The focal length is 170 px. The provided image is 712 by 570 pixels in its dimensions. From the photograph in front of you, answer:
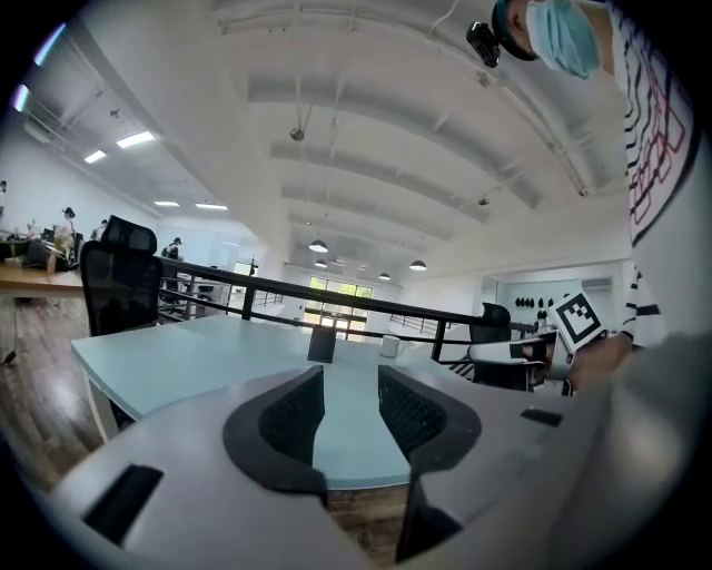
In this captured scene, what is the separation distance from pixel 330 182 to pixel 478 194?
150.38 inches

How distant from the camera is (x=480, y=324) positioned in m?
1.141

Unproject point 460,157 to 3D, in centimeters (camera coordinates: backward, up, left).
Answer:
(-228.9, 226.9, -188.0)

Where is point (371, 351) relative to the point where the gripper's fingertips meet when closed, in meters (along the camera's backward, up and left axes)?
(-0.741, -0.301, -0.078)

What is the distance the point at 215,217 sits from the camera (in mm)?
4266

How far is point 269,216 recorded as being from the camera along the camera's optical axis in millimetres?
4443

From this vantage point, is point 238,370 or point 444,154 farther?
point 444,154

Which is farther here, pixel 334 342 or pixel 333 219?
pixel 333 219

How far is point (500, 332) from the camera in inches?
44.93

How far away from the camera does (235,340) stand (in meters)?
0.585

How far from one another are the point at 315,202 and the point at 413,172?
297.9 cm

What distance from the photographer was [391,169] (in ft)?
11.268

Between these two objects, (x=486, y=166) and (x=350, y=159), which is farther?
(x=350, y=159)

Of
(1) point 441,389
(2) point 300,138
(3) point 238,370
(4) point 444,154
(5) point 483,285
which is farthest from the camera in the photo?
(5) point 483,285

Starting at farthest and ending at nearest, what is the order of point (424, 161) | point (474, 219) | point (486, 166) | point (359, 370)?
1. point (474, 219)
2. point (424, 161)
3. point (486, 166)
4. point (359, 370)

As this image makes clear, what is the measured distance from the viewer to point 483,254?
4.349 metres

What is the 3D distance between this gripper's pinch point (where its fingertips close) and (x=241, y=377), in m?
0.435

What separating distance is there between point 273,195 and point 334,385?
516.3cm

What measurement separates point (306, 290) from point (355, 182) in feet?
12.979

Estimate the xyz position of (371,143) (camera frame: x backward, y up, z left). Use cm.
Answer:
(-276.3, 281.8, -32.5)

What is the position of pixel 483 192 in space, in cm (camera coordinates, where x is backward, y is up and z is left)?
(-319.0, 224.4, -312.0)

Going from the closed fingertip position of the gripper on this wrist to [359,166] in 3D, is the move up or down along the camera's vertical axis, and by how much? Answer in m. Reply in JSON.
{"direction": "up", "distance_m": 2.770}

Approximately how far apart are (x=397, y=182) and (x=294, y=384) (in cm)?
446.4

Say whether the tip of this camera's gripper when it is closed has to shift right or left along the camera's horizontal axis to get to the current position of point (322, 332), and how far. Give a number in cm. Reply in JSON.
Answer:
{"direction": "left", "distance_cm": 12.5}

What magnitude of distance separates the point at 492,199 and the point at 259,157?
5.544 m

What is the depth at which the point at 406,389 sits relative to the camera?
0.263 feet

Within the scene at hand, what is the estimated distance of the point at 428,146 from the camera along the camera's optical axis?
2.511 meters
